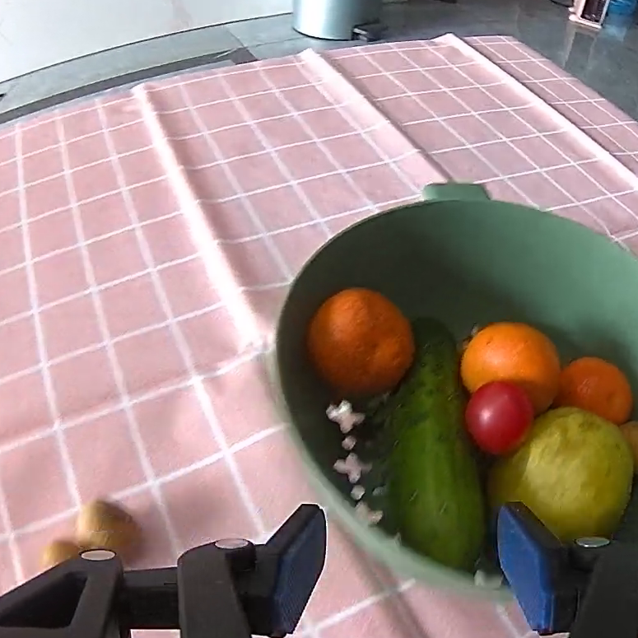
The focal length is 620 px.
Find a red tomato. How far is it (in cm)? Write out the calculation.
Position in the image: (496, 416)
Edges: (474, 441), (525, 390)
Span in pixels = sqrt((525 - 474)^2 + (441 - 390)^2) = 72 px
Actual span ≈ 2.8 cm
Distance from the camera = focal length * actual span / span in pixels = 620 * 2.8 / 72 = 24.1 cm
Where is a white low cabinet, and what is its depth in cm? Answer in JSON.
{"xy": [62, 11], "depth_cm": 118.2}
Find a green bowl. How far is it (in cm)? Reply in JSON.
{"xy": [581, 267], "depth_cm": 30.4}
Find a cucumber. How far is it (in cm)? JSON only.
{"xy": [435, 456], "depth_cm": 22.4}
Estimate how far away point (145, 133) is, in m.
0.433
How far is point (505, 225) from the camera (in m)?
0.301
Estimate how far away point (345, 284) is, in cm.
27.3
